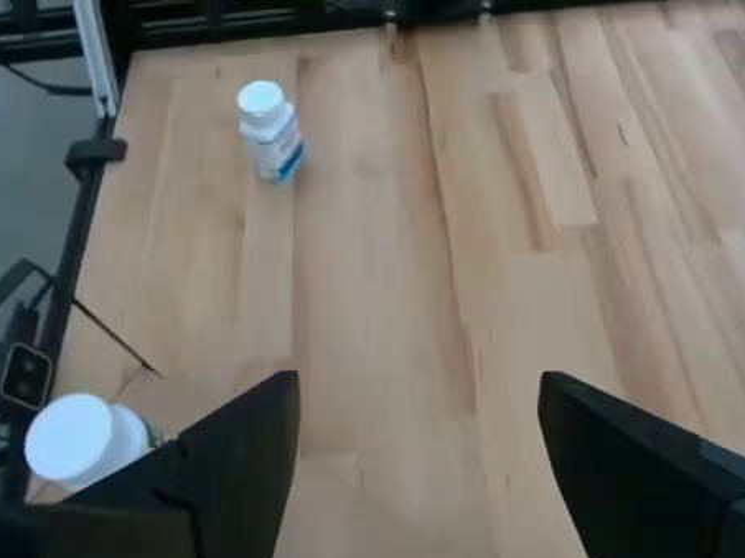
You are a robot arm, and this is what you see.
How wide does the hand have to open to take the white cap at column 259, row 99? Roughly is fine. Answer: 0.04 metres.
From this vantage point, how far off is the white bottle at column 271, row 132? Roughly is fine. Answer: 0.47 metres.
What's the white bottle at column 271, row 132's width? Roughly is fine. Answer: 0.05 metres.
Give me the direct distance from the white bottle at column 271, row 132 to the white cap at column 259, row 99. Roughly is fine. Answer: 0.03 metres.
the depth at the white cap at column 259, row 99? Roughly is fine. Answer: 0.46 metres.
